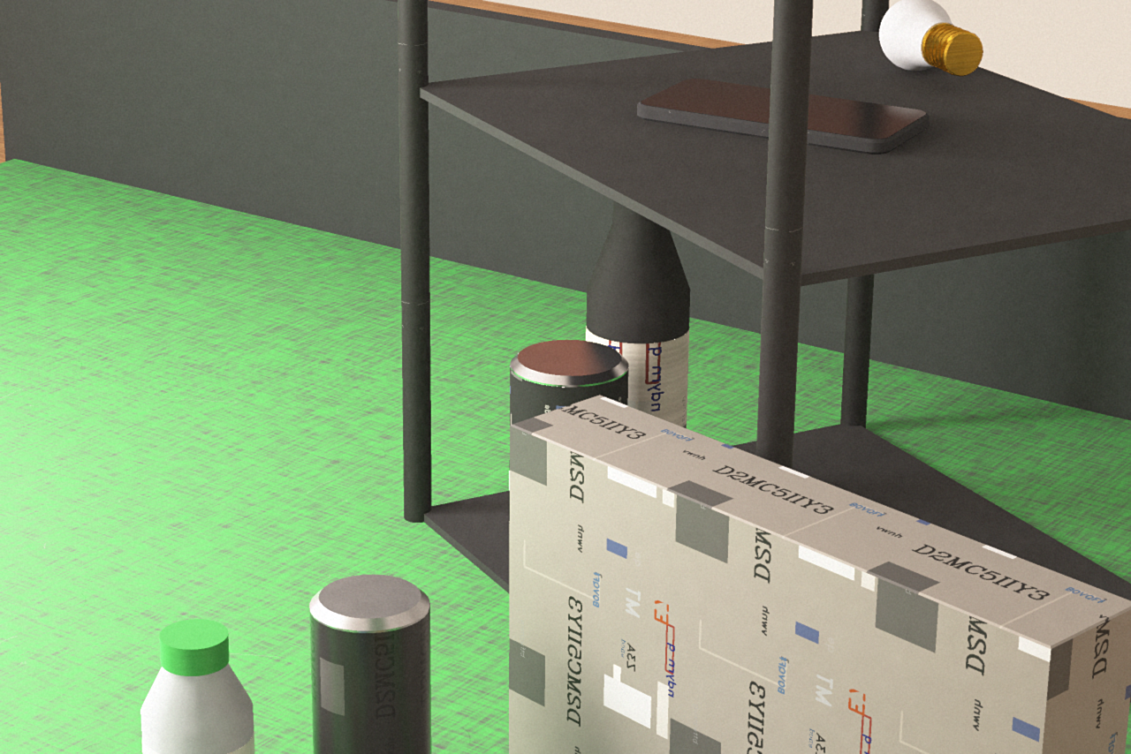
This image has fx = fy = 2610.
Give me the range from the camera to the bulb located at (928, 39). Measure in m.
1.47m.

Need depth of the bottle located at (197, 695) from the camera. Measure in m.
1.14m.

From this vantage point, how far off is the phone located at (753, 116)? Measure in m.
1.38m.

